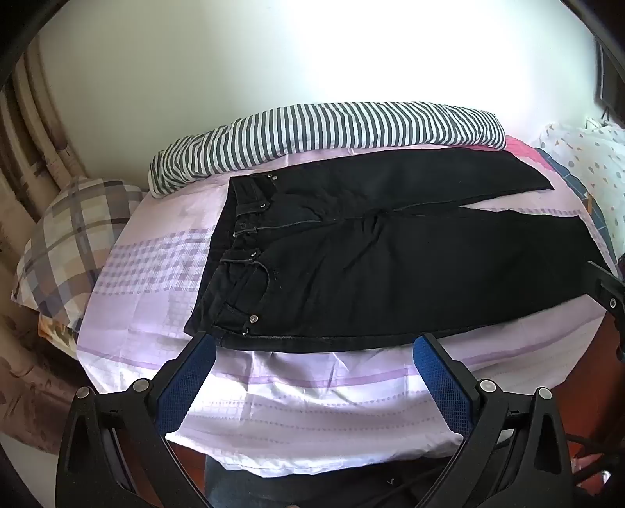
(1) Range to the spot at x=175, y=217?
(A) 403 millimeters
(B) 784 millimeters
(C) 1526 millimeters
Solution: (A)
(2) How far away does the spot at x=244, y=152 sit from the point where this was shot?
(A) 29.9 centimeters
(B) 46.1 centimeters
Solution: (B)
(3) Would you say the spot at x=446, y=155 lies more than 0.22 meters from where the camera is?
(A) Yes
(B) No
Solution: (A)
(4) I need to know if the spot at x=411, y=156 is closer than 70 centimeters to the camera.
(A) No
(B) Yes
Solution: (B)
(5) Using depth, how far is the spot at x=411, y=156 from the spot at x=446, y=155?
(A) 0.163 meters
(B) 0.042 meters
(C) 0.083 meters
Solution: (C)
